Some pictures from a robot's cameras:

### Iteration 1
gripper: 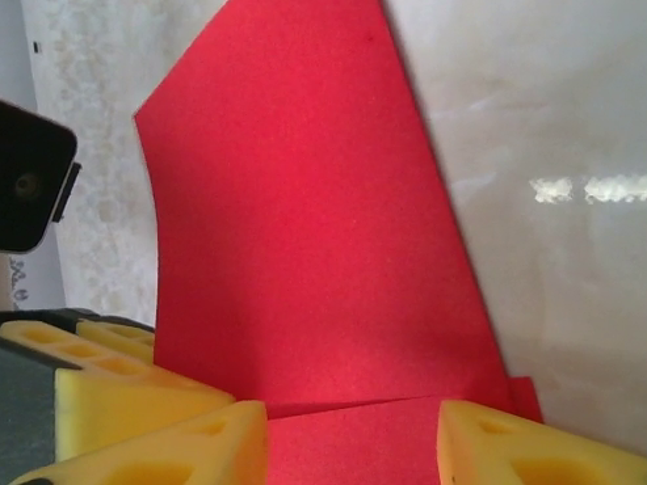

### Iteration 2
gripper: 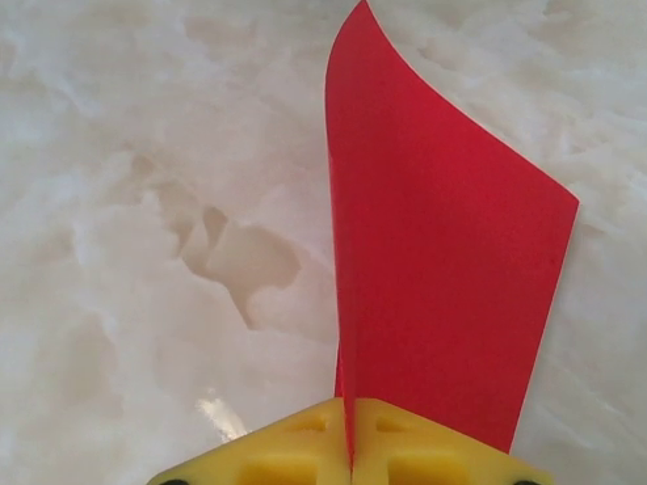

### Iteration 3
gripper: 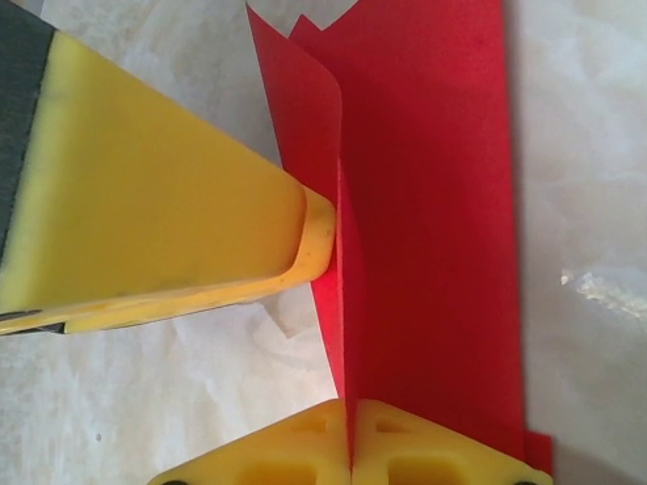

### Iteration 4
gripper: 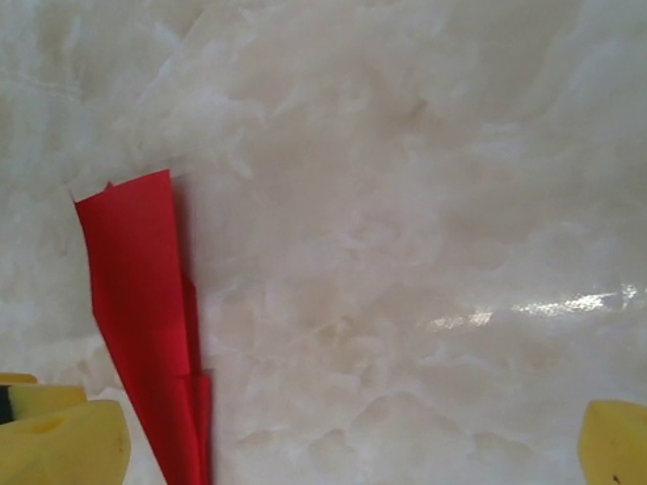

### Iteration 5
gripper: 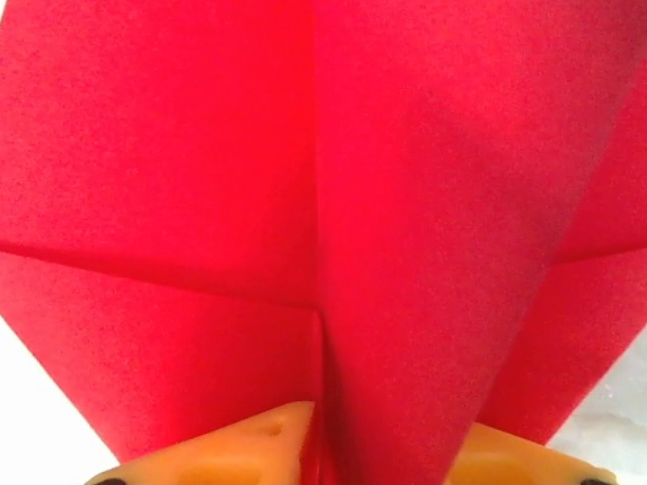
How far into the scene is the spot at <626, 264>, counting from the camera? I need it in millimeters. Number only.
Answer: 78
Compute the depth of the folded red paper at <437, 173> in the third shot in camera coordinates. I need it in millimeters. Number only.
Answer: 100
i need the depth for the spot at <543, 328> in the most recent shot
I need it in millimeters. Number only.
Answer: 80
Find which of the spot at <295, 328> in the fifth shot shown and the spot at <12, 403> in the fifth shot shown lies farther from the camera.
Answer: spot at <12, 403> in the fifth shot shown
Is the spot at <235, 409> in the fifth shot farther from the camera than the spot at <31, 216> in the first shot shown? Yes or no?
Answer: No
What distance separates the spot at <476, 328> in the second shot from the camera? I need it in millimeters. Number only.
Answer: 145
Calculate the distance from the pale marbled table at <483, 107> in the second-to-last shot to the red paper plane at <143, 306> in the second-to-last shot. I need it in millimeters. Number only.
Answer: 180
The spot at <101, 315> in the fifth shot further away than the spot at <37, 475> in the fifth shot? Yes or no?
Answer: No
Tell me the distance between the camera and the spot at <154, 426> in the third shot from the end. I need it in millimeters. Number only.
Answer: 178
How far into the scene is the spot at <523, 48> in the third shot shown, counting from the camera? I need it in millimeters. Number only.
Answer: 91
